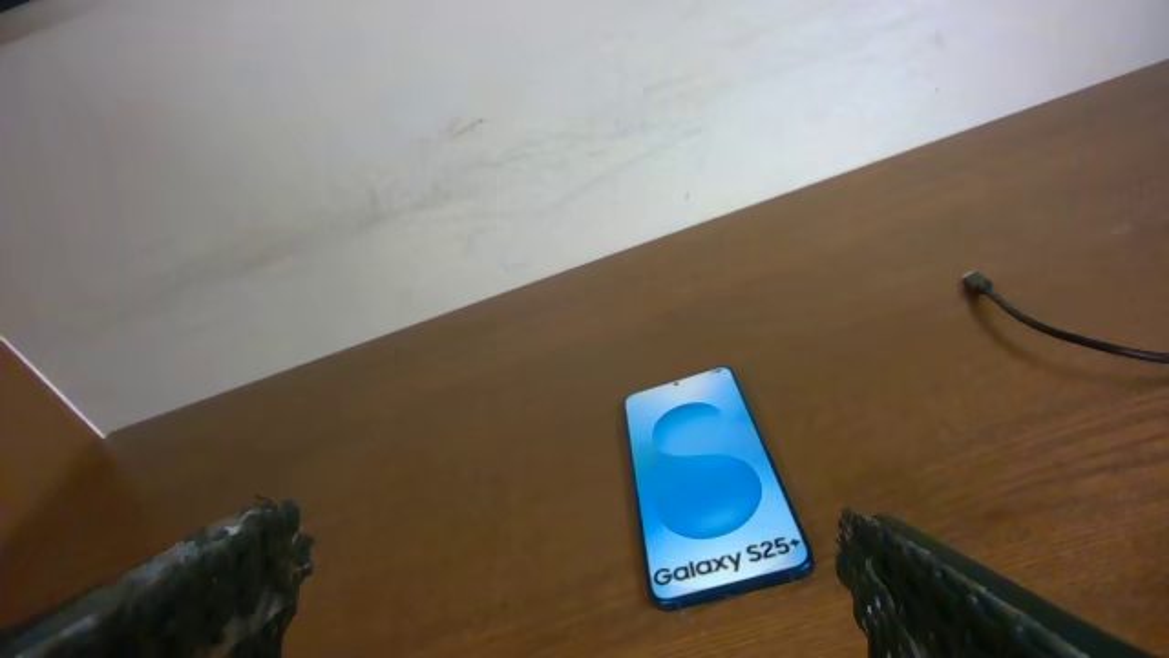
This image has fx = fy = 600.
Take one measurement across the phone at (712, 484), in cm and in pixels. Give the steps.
Physical span ≈ 7.4 cm
Edge pixels: (639, 503), (773, 469)
Span in the image = √((773 − 639)² + (503 − 469)²) = 138 px
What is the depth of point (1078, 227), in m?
0.409
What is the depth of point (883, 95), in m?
0.580
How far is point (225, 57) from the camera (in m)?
0.515
